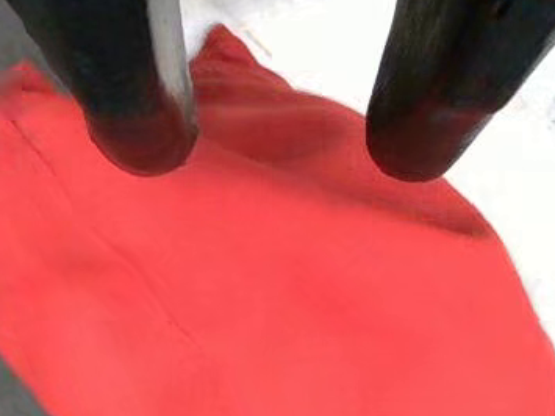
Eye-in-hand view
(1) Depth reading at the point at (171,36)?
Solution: 0.067 m
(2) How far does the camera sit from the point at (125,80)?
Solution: 0.064 m
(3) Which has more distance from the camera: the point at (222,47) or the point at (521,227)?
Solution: the point at (521,227)
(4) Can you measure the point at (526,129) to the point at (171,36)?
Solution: 0.682 m
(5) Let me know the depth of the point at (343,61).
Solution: 0.630 m
